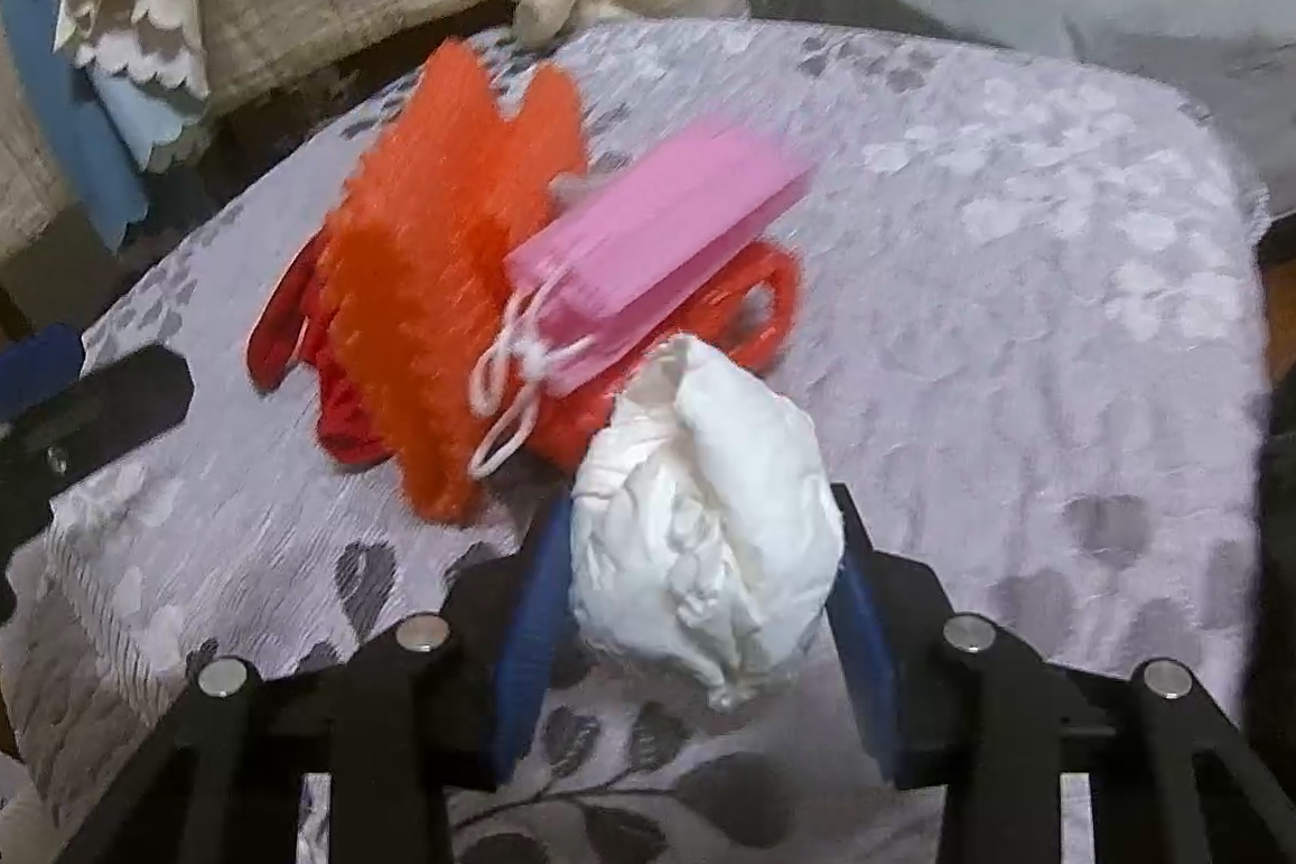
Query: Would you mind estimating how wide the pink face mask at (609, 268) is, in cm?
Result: 3.7cm.
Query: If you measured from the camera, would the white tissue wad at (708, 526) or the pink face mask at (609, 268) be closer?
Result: The white tissue wad.
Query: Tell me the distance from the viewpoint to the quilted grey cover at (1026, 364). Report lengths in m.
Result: 0.195m.
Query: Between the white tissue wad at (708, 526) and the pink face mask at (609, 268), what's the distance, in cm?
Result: 8.5cm.
